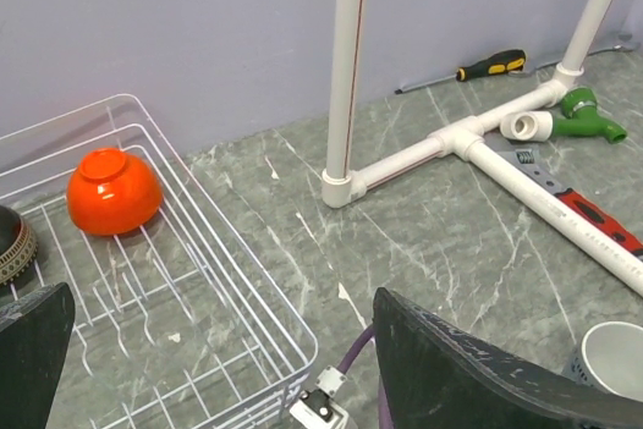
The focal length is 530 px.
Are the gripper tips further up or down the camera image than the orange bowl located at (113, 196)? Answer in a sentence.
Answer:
In the camera image, the gripper tips appear further down.
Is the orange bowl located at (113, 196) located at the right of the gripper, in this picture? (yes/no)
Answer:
No
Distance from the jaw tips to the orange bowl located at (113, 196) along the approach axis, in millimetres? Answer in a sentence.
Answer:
Moving straight along its axis, the tool tip reaches the level of the orange bowl located at (113, 196) after 311 mm.
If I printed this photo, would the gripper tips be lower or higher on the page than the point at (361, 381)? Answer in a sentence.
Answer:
The gripper tips are higher in the photo.
